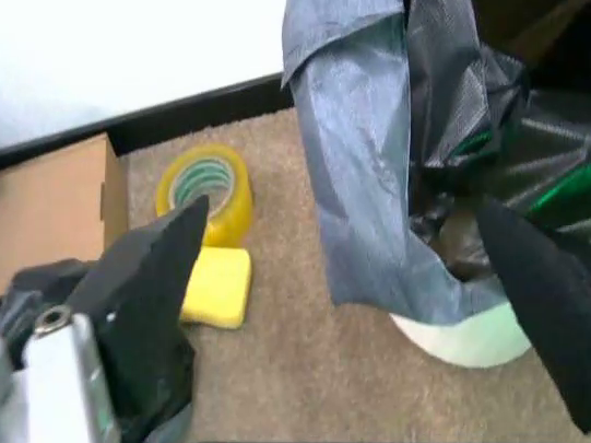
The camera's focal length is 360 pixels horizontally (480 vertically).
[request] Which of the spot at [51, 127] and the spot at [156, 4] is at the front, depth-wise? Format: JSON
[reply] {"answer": "spot at [156, 4]"}
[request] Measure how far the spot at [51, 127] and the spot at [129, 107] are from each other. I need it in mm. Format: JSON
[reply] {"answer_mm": 114}
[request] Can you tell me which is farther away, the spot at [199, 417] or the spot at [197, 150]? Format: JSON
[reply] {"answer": "spot at [197, 150]"}
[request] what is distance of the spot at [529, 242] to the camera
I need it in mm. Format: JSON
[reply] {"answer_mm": 98}
